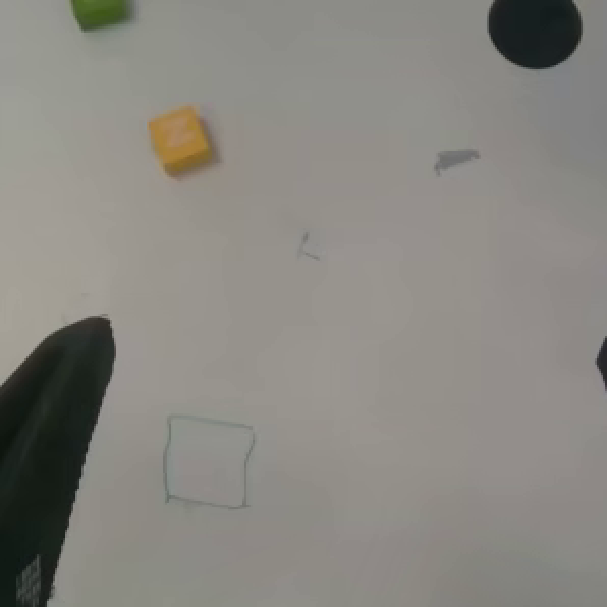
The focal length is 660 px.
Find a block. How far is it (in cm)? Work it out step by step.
Pixel: (180, 141)
Opposite edges: (169, 115), (191, 167)
Apparent size = sqrt((191 - 169)^2 + (167 - 115)^2) = 56 px
Real size ≈ 3.3 cm
Distance from the camera = focal length * real size / apparent size = 660 * 3.3 / 56 = 38.9 cm
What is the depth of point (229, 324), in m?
0.391
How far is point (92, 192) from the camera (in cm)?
39.9
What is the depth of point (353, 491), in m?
0.381
